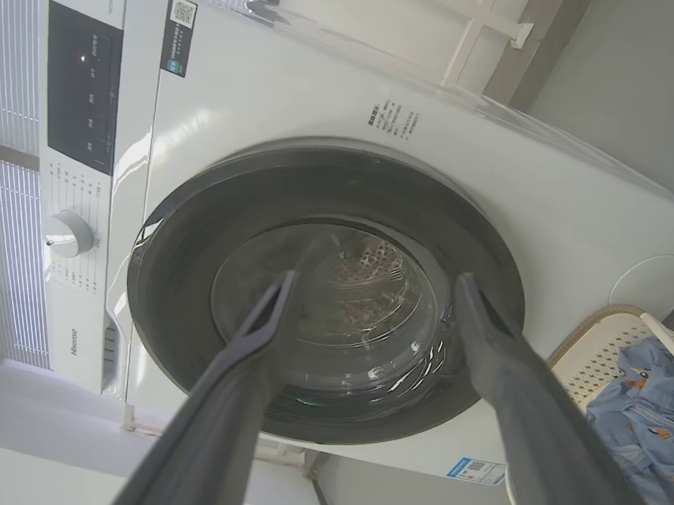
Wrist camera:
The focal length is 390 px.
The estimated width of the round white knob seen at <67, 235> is 2 inches.
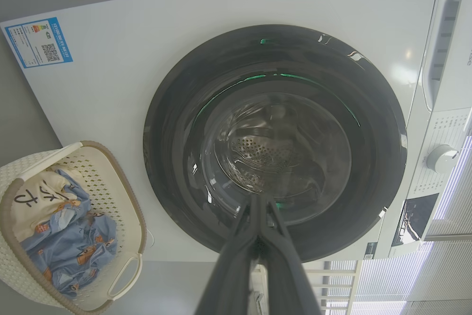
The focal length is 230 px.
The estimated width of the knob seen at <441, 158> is 2 inches.
